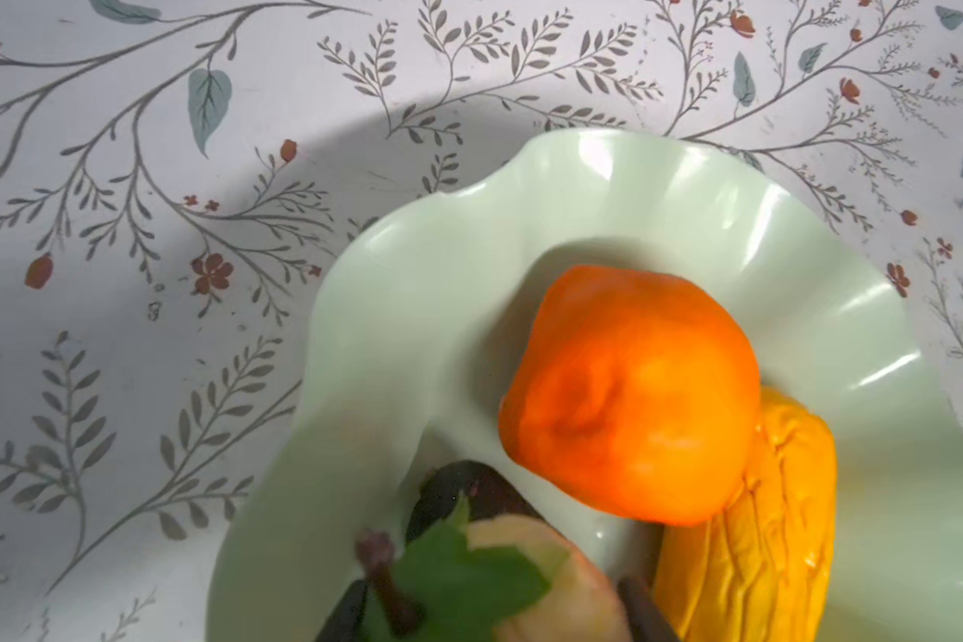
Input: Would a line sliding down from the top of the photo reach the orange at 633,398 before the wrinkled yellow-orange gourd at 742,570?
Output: Yes.
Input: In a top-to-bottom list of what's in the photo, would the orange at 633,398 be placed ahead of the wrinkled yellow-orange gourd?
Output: Yes.
